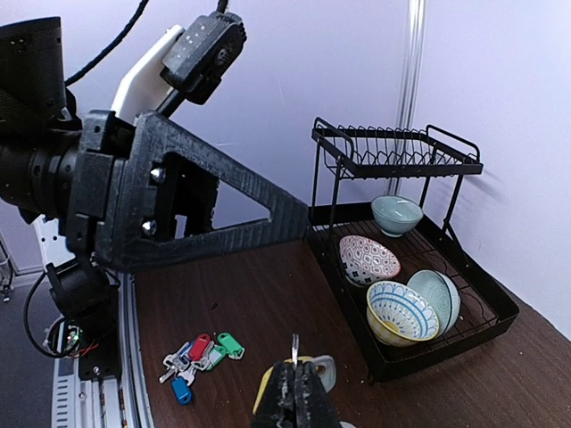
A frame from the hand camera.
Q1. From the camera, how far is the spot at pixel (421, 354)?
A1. I'd estimate 0.331 metres.

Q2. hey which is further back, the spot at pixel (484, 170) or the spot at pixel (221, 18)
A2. That's the spot at pixel (484, 170).

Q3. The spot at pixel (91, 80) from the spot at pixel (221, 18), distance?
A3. ~0.440 metres

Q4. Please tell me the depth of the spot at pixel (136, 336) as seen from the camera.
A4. Close to 0.416 metres.

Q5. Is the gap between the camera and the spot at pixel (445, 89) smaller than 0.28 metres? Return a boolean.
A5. false

